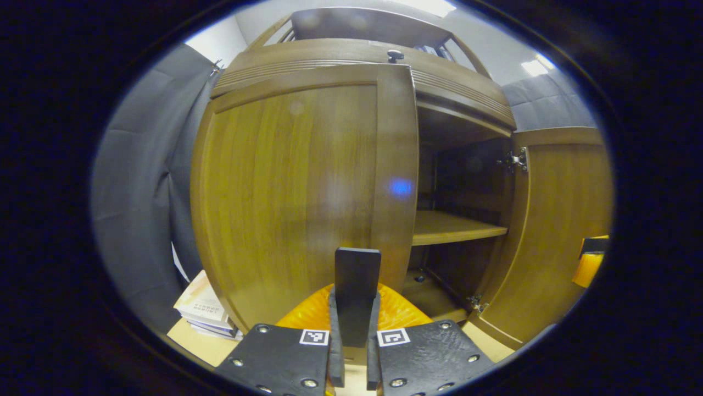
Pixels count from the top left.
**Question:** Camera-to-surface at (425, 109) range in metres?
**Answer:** 0.241 m.

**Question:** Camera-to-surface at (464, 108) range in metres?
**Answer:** 0.227 m.

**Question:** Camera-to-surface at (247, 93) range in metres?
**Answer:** 0.166 m.

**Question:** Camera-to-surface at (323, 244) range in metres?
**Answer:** 0.170 m.

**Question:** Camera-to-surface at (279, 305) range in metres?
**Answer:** 0.187 m.

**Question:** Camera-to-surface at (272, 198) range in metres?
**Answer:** 0.171 m.

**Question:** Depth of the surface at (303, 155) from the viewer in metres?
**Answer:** 0.163 m.

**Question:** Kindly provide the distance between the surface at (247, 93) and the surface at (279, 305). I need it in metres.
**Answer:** 0.335 m.

